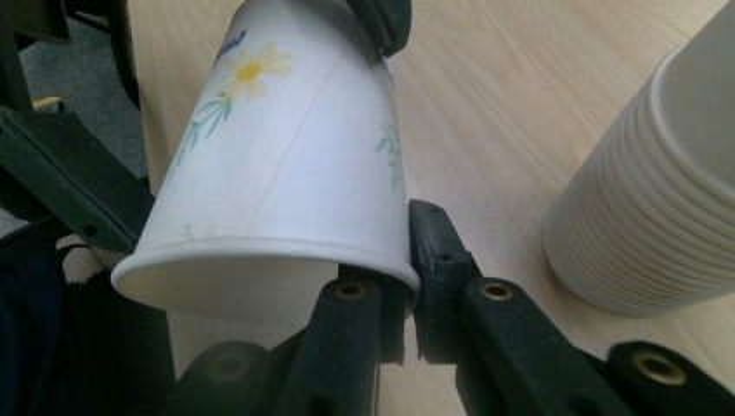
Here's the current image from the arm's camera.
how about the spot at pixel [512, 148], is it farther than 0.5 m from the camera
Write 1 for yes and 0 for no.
0
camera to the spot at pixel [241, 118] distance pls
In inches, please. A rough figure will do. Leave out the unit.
3
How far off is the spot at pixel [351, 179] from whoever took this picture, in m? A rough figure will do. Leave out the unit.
0.07
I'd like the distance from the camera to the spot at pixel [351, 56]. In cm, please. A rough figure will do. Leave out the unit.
8
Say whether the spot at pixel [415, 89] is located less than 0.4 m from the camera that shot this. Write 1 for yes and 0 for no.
1
